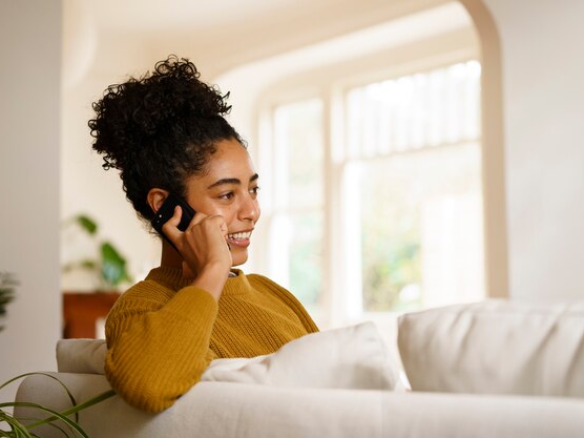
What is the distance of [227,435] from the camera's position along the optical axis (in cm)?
116

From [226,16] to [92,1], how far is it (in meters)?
1.12

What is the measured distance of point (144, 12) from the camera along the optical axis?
25.2ft

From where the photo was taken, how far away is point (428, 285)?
779 cm

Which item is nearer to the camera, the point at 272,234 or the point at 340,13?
the point at 340,13

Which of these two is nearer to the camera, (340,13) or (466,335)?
(466,335)

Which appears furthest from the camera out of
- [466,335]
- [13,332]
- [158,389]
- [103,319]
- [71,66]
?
[103,319]

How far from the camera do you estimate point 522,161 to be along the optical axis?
14.7ft

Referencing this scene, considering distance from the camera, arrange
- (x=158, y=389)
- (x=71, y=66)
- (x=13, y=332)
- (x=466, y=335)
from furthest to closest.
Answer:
(x=71, y=66) > (x=13, y=332) > (x=158, y=389) > (x=466, y=335)

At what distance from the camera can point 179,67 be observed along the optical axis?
6.62 ft

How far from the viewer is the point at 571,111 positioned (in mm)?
4421

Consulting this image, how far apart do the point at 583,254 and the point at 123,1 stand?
4.61m

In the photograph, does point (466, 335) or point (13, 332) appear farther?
point (13, 332)

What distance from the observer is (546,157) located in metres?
4.44

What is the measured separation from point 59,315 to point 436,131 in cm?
433

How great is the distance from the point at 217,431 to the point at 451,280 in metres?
6.61

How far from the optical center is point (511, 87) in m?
4.51

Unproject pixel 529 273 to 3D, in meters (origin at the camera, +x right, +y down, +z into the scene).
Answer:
(1.18, 0.27, 4.42)

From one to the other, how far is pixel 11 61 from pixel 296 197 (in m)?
4.94

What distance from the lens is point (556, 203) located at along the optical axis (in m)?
4.39

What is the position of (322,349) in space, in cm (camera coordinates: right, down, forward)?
(4, 18, 121)

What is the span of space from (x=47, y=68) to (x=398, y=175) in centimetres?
442

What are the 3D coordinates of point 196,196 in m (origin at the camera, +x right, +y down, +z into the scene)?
(-0.20, -0.05, 1.87)
